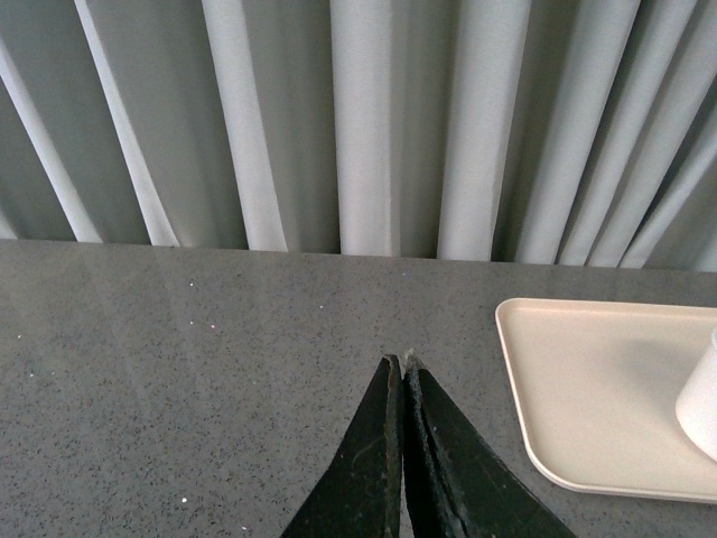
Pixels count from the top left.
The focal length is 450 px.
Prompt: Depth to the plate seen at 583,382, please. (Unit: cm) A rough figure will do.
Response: ~41 cm.

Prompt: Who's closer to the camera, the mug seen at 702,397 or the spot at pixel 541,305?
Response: The mug seen at 702,397.

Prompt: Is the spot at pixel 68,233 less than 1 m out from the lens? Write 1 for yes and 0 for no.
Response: 1

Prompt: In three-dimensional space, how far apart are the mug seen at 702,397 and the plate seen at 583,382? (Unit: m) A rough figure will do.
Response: ~0.09 m.

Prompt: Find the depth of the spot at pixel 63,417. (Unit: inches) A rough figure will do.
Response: ~15 in.

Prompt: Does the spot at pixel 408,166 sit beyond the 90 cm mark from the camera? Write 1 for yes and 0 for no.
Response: 0

